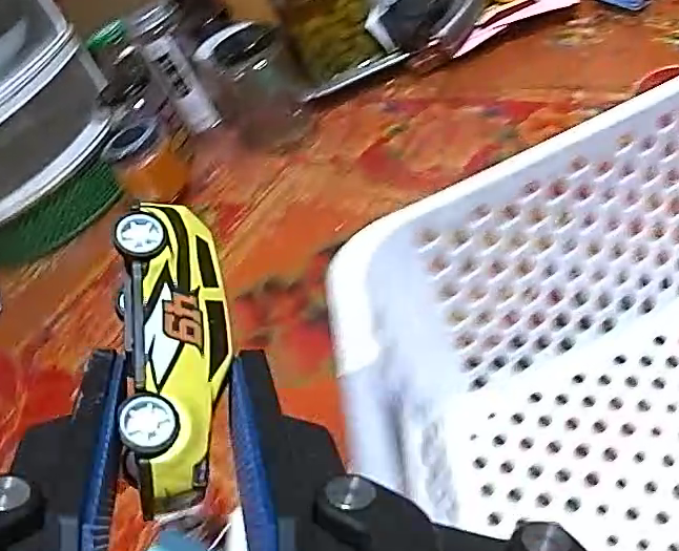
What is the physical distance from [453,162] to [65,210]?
0.39 metres

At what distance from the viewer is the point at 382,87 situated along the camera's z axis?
607 millimetres

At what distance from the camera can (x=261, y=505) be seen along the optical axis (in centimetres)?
8.3

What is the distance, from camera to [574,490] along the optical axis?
0.862 ft

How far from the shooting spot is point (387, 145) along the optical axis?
532mm

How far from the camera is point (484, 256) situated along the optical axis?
0.883 feet

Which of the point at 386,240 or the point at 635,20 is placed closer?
the point at 386,240

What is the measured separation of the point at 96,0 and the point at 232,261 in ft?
2.12

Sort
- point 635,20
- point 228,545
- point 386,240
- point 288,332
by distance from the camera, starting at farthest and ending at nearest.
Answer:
point 635,20
point 288,332
point 228,545
point 386,240

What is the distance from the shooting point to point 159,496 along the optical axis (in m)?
0.10

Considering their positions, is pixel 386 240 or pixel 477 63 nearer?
pixel 386 240

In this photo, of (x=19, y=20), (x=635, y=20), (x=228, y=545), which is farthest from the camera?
(x=19, y=20)

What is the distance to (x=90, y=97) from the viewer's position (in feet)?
2.04

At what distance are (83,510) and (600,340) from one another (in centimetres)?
28.0

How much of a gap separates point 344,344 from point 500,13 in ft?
1.50

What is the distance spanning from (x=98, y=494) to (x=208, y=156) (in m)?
0.59

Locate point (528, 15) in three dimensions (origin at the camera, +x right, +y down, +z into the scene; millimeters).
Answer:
(186, -231, 549)

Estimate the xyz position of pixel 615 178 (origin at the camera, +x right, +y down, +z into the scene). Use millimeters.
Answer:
(121, -37, 258)

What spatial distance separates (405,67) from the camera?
613 mm

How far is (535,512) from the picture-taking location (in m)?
0.26

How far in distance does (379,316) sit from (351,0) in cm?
43.8

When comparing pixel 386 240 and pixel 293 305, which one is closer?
pixel 386 240

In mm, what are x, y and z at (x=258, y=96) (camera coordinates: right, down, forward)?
(-70, -161, 560)
